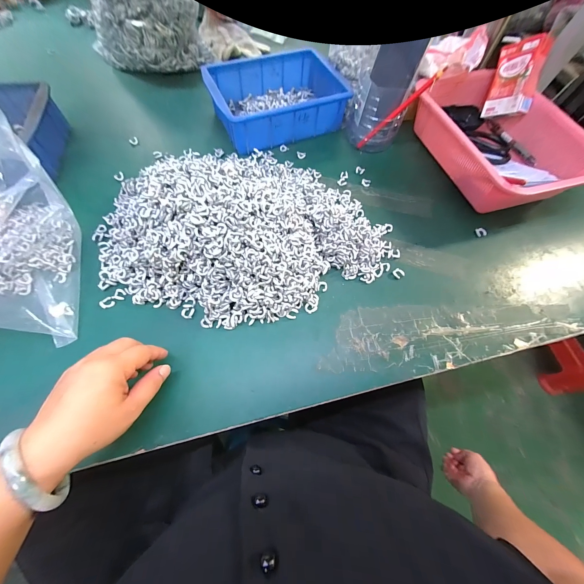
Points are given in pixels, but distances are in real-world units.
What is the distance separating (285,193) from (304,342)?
22.6cm

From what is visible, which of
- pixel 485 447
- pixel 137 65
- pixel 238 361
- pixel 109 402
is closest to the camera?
pixel 109 402

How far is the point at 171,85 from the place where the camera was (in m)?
0.556

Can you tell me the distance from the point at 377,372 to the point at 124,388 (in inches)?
10.85

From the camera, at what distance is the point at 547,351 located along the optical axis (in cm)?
95.3

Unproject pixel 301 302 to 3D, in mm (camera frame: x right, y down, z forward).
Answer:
(14, 15, 344)

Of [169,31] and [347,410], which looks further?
[169,31]

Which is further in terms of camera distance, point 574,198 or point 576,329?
point 574,198

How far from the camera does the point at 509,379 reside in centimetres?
101.0

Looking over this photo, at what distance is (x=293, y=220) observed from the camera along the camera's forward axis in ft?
1.136

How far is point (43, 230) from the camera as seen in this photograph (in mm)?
353

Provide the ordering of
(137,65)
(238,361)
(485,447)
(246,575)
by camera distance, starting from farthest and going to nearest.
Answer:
(485,447) > (137,65) > (238,361) > (246,575)

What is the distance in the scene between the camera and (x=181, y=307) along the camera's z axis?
1.095 feet

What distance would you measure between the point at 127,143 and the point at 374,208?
0.471 metres

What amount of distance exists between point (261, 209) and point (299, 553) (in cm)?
33.7

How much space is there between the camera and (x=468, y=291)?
0.368 m

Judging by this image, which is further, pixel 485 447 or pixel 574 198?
pixel 485 447

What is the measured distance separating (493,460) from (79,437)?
4.172 ft

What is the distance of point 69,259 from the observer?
35.2cm

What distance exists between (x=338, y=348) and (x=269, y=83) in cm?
56.2

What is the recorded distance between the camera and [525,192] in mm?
351

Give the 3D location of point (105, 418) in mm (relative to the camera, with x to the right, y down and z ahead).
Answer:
(-159, 108, 211)

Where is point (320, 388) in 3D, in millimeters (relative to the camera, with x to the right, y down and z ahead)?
(35, 117, 302)
